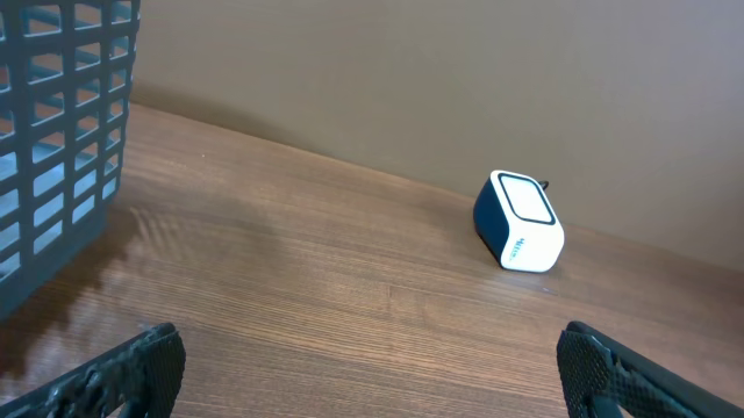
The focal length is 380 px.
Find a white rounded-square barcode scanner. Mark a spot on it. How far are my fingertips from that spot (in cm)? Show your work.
Where the fingertips would meet: at (370, 343), depth ≈ 9.5 cm
White rounded-square barcode scanner: at (517, 225), depth ≈ 46.9 cm
Forward = object depth − fingertip depth = 46.9 − 9.5 = 37.4 cm
Right of the fingertips ≈ 18.0 cm
Down from the fingertips ≈ -1.4 cm
Total distance = √(forward² + right² + down²) = √(37.4² + 18.0² + (-1.4)²) = 41.5 cm
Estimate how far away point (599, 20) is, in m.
0.515
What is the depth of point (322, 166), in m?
0.584
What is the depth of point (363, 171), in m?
0.612
